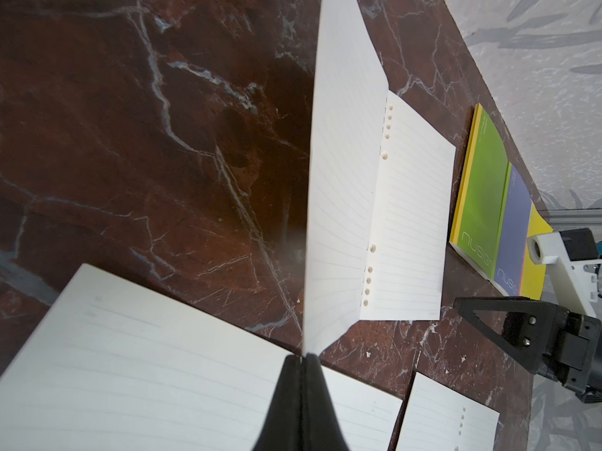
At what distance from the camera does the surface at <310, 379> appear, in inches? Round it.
3 in
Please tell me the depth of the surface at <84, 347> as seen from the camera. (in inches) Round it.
5 in
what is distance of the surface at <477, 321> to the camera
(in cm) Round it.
28 cm
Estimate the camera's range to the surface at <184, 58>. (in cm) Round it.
14 cm
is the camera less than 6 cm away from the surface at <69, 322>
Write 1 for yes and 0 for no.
0
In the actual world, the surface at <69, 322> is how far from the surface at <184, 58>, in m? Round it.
0.14 m
